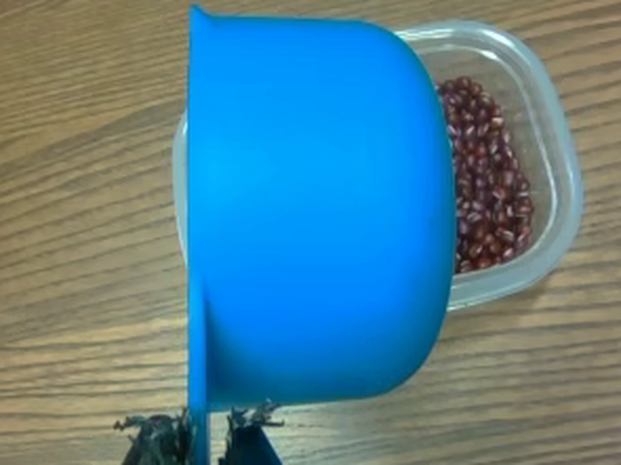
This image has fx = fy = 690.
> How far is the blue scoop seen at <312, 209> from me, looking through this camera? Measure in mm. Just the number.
91
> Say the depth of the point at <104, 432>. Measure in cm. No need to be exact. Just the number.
34
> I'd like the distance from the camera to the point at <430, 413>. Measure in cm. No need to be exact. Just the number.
33
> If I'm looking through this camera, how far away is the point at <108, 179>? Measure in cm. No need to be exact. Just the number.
37
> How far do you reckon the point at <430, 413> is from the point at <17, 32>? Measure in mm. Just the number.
317
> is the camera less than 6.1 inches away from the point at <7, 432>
No.
